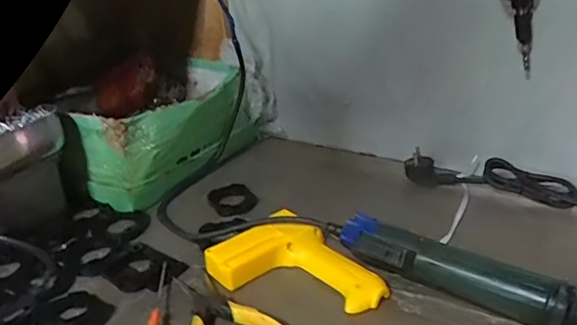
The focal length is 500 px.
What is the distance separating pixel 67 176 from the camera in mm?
598

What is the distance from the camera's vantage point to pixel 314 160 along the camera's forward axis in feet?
2.219

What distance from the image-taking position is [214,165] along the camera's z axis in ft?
2.233

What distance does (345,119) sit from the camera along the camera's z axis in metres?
0.734

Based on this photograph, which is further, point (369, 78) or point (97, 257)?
point (369, 78)

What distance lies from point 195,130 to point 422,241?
31.9 cm

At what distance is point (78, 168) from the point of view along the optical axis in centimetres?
59.5

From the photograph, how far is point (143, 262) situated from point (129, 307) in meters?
0.061

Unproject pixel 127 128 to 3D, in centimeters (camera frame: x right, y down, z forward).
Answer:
(-18.1, -3.8, 56.3)

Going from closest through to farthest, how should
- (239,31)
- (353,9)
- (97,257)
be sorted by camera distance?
(97,257), (353,9), (239,31)

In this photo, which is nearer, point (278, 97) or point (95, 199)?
point (95, 199)

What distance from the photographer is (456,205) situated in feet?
1.934

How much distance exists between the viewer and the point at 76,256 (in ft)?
1.699

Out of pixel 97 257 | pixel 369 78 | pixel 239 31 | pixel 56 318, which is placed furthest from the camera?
pixel 239 31

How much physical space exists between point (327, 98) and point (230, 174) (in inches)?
7.17

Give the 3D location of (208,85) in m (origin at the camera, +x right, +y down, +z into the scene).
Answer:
(-0.122, -0.118, 0.764)

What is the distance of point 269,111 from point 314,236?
0.934 ft

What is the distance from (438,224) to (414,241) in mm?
146

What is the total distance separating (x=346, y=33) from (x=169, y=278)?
35.6 cm

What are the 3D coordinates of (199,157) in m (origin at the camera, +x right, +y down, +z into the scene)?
(-0.115, -0.006, 0.650)

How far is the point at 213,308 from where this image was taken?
431 millimetres

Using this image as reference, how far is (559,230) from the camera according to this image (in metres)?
0.528

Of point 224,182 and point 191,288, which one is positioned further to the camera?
point 224,182
